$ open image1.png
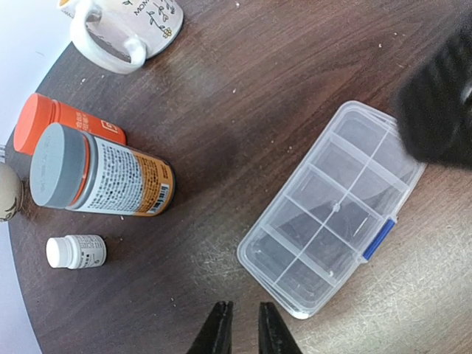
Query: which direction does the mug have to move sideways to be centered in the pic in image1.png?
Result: right
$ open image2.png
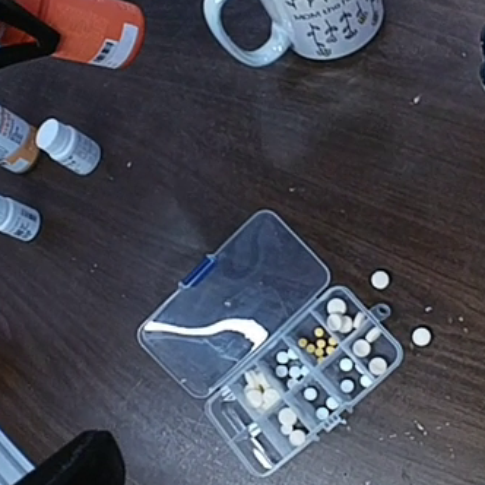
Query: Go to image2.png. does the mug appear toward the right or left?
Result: right
